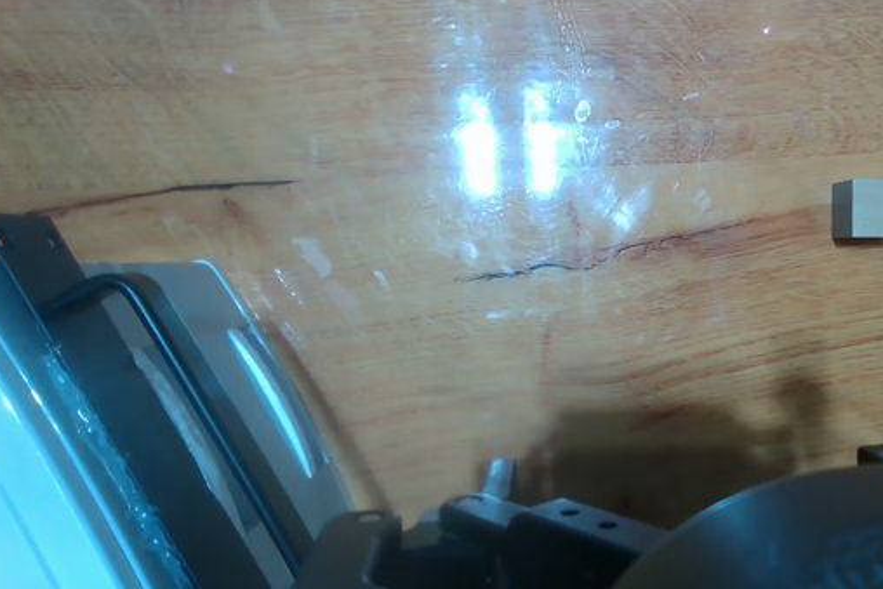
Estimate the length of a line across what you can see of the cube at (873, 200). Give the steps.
True size ≈ 3.0 cm
Endpoints: (873, 179), (873, 238)
Size in pixels = 238 - 179 = 59 px
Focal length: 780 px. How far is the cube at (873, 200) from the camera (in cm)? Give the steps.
Depth = focal length * true size / size in pixels = 780 * 3.0 / 59 = 39.7 cm
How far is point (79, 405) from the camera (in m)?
0.25
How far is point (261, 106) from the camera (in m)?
0.42
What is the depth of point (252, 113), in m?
0.42
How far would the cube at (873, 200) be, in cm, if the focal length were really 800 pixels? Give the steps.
Depth = focal length * true size / size in pixels = 800 * 3.0 / 59 = 40.7 cm
